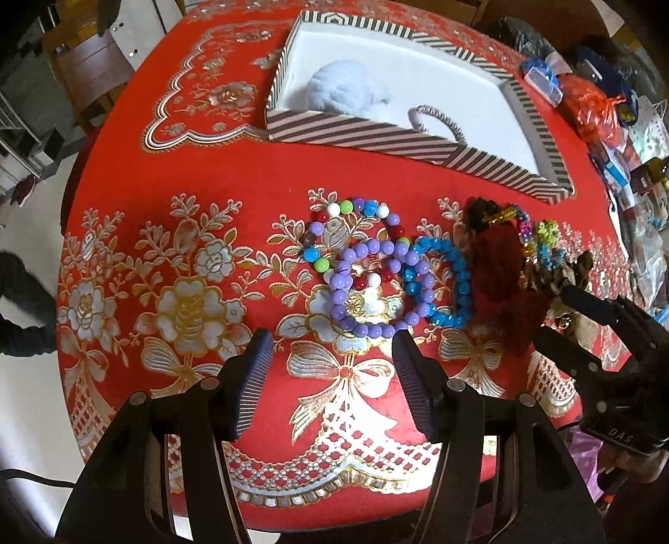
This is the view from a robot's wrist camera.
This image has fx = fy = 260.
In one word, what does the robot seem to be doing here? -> Sorting
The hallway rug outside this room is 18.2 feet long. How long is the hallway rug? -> 18.2 feet
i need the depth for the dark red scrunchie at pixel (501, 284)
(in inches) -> The dark red scrunchie at pixel (501, 284) sits about 6.5 inches away.
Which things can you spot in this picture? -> There are beaded loops, fluffy scrunchies, a thin hair tie, a striped box, black robot grippers and some bags and clutter at the side.
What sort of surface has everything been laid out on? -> A table with a red floral tablecloth
